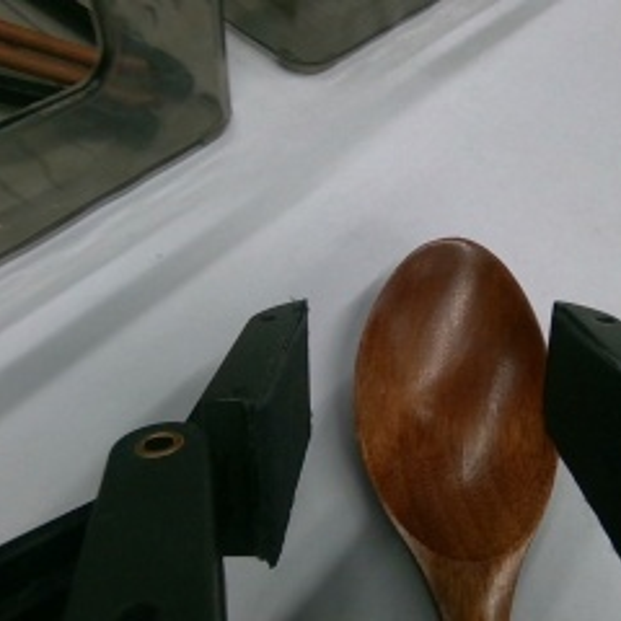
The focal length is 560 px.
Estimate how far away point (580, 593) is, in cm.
10.9
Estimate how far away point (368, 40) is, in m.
0.188
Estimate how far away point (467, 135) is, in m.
0.173
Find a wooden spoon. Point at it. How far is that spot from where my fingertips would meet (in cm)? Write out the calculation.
Where the fingertips would meet: pixel (428, 348), depth ≈ 11.4 cm
Wooden spoon: pixel (459, 454), depth ≈ 9.0 cm
Forward = object depth − fingertip depth = 9.0 − 11.4 = -2.4 cm
Right of the fingertips ≈ 0.3 cm
Down from the fingertips ≈ 1.5 cm
Distance = √(forward² + right² + down²) = √((-2.4)² + 0.3² + 1.5²) = 2.8 cm
